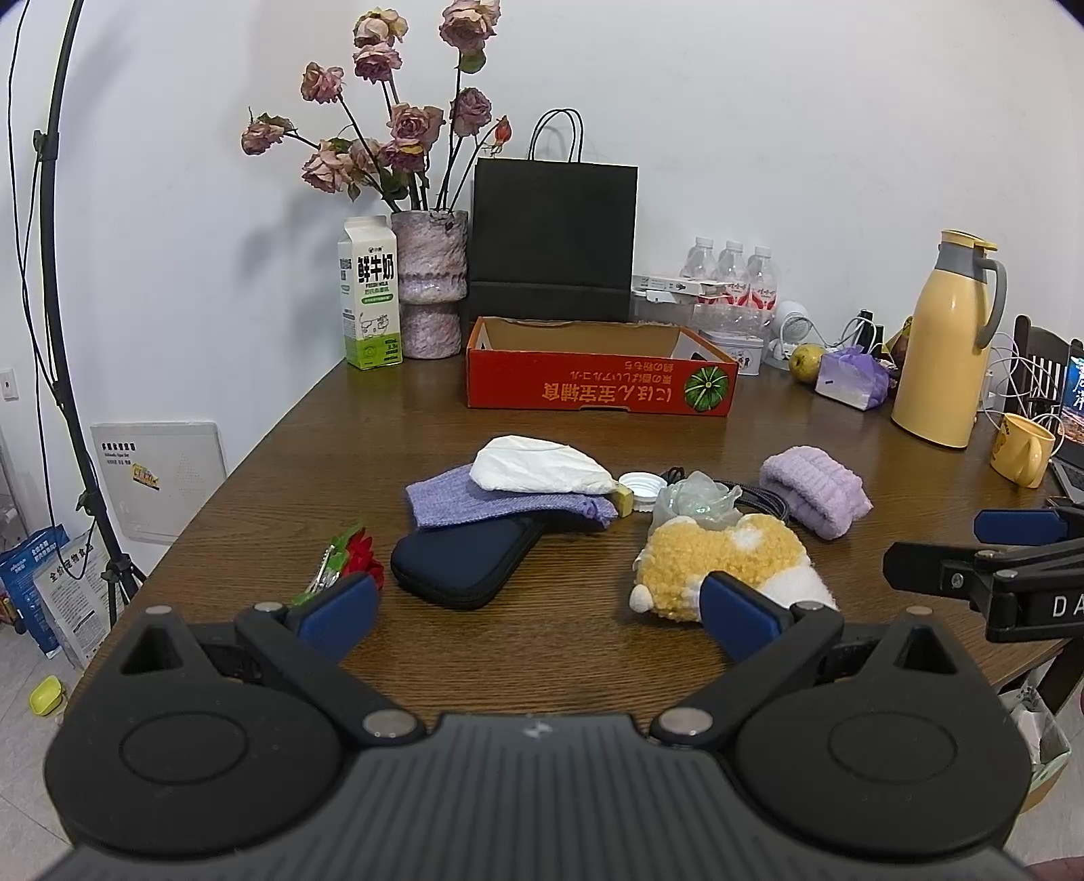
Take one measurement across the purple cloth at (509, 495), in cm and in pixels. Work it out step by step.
True size ≈ 12.7 cm
Opposite edges: (408, 496), (585, 495)
Apparent size = √((585 - 408)² + (496 - 495)²) = 177 px
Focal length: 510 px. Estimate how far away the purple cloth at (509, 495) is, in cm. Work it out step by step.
Distance = focal length · true size / apparent size = 510 · 12.7 / 177 = 36.6 cm
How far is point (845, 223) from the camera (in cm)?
82.8
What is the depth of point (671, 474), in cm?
39.9
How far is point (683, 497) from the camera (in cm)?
31.6
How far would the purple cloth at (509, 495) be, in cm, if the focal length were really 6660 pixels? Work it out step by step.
Distance = focal length · true size / apparent size = 6660 · 12.7 / 177 = 477.9 cm
